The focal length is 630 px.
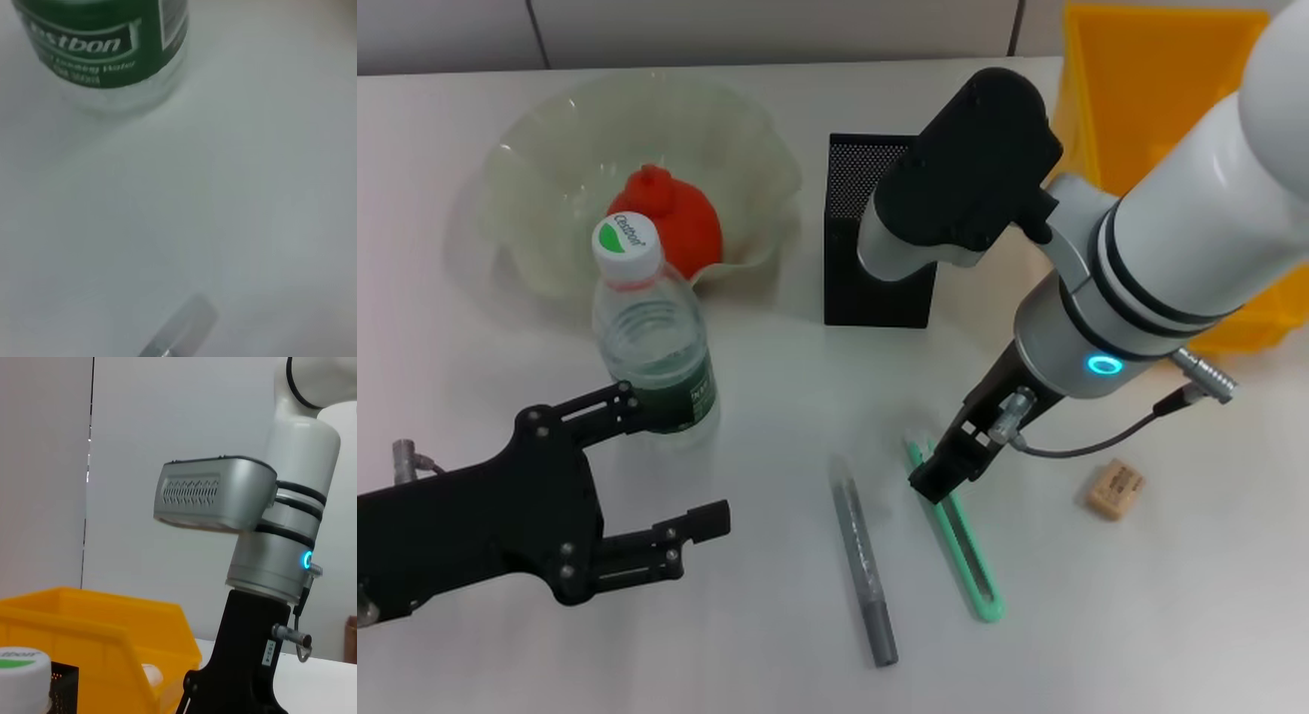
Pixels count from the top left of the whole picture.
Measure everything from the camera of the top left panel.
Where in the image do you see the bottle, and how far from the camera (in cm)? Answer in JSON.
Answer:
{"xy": [95, 23], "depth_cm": 19.0}

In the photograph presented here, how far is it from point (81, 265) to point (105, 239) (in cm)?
1.3

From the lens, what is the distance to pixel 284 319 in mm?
227

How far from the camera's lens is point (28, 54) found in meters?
0.26

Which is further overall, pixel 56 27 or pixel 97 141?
pixel 97 141

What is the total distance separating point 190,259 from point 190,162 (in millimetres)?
38

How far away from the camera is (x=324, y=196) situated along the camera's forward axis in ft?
0.80

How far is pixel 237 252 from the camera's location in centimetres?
23.6

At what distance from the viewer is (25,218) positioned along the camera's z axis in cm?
24.1

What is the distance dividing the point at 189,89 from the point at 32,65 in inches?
2.58

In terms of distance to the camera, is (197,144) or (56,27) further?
(197,144)

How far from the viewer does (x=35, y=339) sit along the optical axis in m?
0.23

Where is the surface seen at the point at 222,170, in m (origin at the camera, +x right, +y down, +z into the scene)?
(0.017, -0.003, 0.246)

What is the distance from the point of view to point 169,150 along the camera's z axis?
25.0cm

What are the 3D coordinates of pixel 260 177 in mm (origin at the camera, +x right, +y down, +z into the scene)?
(32, -1, 245)

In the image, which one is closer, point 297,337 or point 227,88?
point 297,337

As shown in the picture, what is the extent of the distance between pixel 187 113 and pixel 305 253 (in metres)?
0.07

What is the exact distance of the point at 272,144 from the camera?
25.0cm
